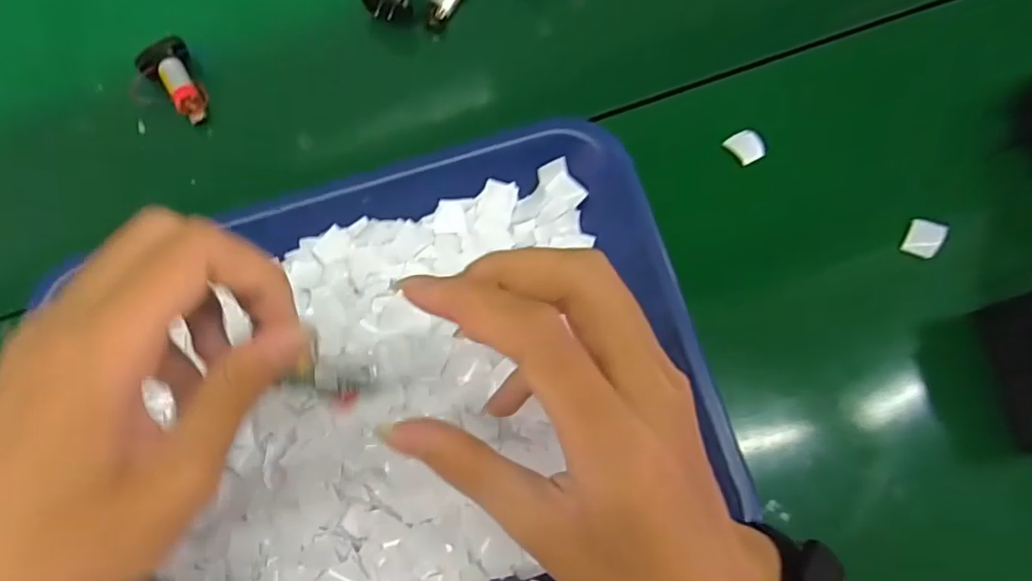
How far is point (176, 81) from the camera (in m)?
0.35
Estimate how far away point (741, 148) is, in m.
0.33
